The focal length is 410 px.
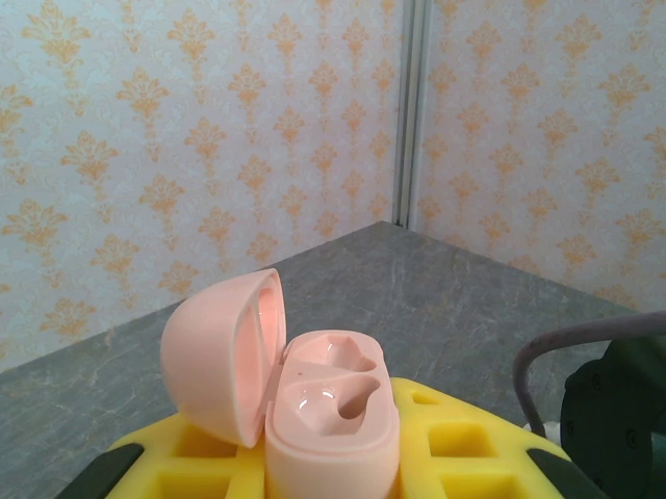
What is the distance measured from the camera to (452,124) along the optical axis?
0.746 metres

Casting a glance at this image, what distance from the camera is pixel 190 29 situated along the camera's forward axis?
489 mm

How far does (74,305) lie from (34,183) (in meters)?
0.154

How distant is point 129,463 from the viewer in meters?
0.059

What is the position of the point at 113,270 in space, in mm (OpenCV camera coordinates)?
(-273, 26, 518)

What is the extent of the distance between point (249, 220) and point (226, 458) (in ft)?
1.939

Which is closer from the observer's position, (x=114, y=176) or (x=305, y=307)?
(x=114, y=176)

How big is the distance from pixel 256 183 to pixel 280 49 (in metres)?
0.194

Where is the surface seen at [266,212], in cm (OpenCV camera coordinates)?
(-9.7, -6.1, 65.5)

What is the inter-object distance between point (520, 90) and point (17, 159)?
0.684 m

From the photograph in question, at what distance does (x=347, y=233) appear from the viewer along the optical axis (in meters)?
0.804

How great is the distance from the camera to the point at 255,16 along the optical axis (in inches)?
21.21

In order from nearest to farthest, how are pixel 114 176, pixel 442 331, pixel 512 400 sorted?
pixel 512 400, pixel 114 176, pixel 442 331

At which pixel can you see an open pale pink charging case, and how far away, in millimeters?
(335, 416), 68 millimeters

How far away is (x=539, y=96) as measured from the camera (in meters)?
0.626

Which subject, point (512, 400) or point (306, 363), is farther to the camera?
point (512, 400)

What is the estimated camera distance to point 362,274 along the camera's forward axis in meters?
0.656

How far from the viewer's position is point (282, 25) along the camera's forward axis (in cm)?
56.9
